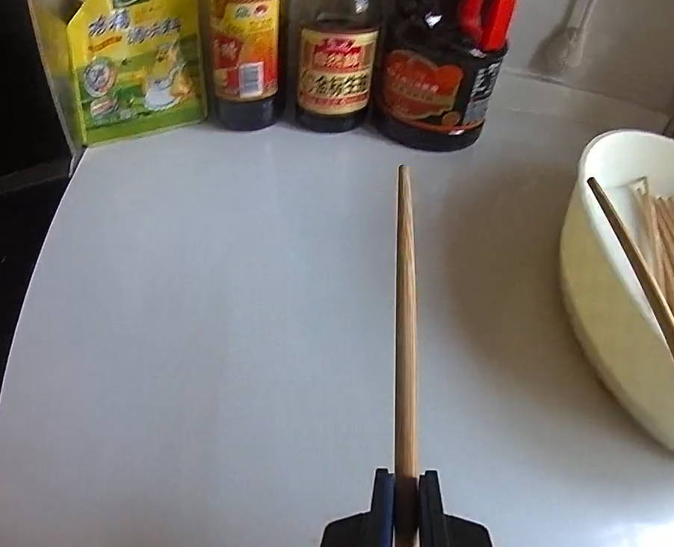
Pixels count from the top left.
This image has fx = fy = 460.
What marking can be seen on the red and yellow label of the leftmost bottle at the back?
The label has a white barcode patch on it.
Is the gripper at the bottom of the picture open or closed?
Closed on a wooden stick
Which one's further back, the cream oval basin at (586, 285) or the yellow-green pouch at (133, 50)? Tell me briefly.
I think the yellow-green pouch.
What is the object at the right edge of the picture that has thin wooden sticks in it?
It is a cream-colored basin with a rounded rim.
